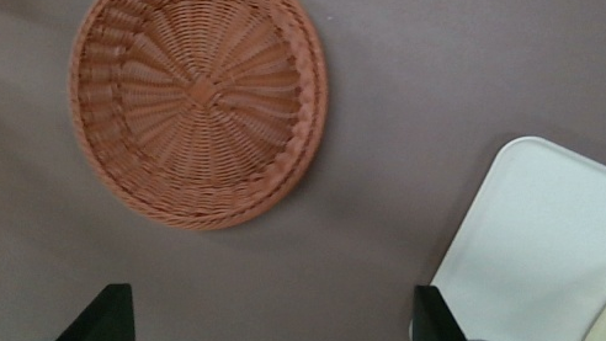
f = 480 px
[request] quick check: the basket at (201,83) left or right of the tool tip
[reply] left
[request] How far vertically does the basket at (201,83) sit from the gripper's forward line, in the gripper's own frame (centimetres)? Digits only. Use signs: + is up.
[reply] 5.1
